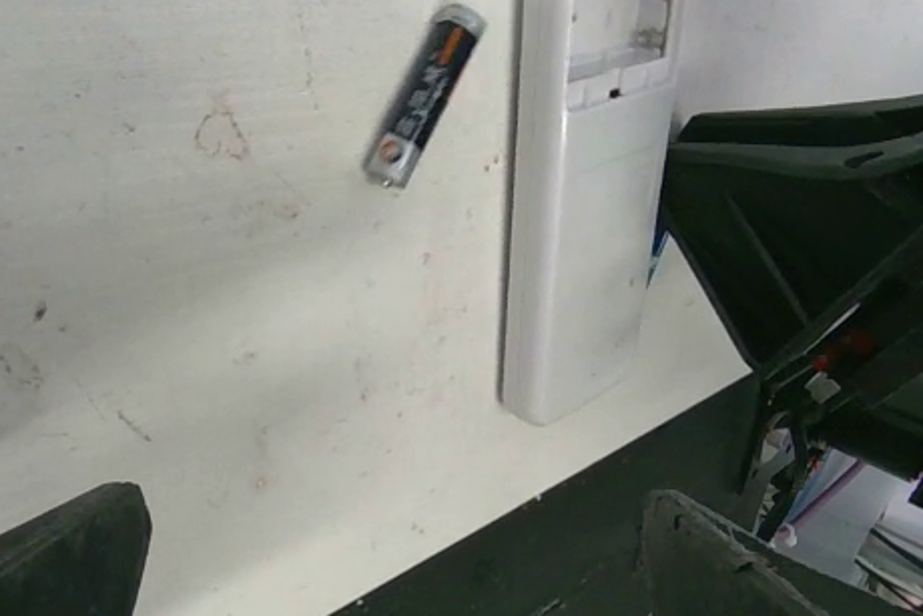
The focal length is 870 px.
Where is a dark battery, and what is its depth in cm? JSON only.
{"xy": [460, 23], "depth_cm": 20.0}
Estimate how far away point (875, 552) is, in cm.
79.4
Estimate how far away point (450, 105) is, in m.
0.212
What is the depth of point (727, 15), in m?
0.281
